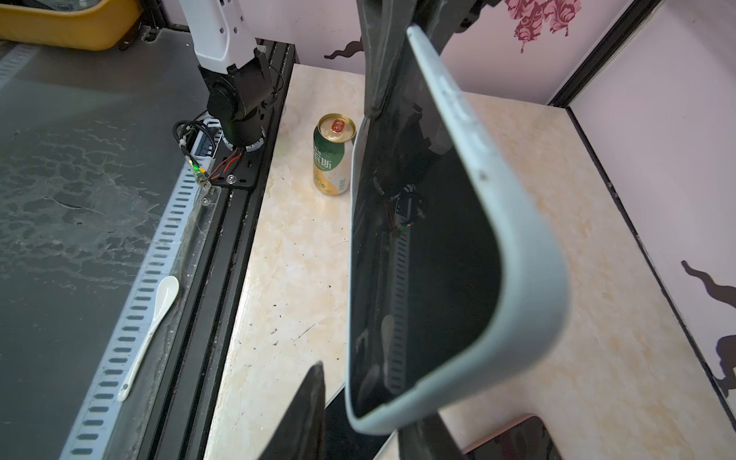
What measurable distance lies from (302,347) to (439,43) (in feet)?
1.100

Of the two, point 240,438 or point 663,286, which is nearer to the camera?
point 240,438

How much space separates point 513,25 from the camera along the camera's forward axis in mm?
618

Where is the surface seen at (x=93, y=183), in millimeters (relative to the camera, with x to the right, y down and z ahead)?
(-410, -65, 385)

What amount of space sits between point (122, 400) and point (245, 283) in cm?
16.2

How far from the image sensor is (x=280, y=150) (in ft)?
1.584

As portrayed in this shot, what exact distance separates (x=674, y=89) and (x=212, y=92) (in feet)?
2.717

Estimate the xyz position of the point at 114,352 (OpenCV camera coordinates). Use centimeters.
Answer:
(-29.0, 13.2, 30.2)

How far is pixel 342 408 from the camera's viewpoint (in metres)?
0.318

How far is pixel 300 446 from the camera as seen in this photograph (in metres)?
0.062

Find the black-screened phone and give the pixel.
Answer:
(422, 264)

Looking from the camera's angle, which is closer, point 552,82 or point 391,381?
point 391,381

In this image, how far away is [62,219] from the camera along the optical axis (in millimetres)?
354

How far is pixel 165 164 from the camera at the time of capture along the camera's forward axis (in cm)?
42.2

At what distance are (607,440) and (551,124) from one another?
603mm

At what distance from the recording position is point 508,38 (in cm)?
64.1

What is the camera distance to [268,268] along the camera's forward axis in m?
0.382

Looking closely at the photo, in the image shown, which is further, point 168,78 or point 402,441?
point 168,78
